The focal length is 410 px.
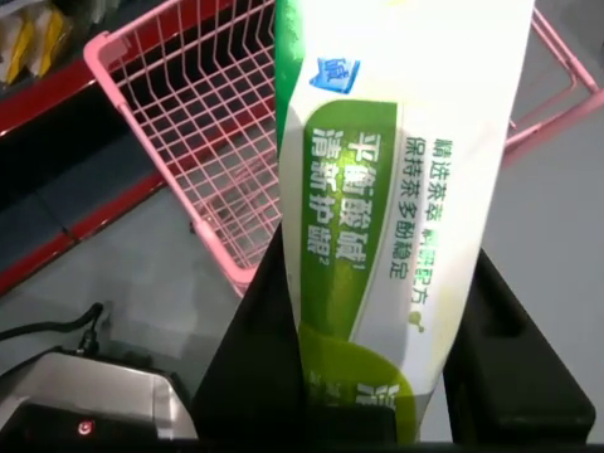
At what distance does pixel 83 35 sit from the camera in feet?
2.18

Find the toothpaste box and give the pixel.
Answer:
(393, 200)

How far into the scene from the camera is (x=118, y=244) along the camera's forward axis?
109.4 centimetres

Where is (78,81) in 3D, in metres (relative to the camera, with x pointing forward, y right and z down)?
(0.685, -0.356, -0.233)

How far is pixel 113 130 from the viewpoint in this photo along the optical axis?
3.350 ft

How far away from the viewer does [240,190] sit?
1094mm

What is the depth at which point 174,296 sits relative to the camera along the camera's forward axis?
1.09m

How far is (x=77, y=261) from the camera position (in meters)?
1.08

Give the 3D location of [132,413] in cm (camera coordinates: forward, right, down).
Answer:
(80.9, -32.1, 35.8)

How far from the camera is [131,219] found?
3.609 ft

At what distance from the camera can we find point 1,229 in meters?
1.01

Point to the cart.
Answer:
[205,120]
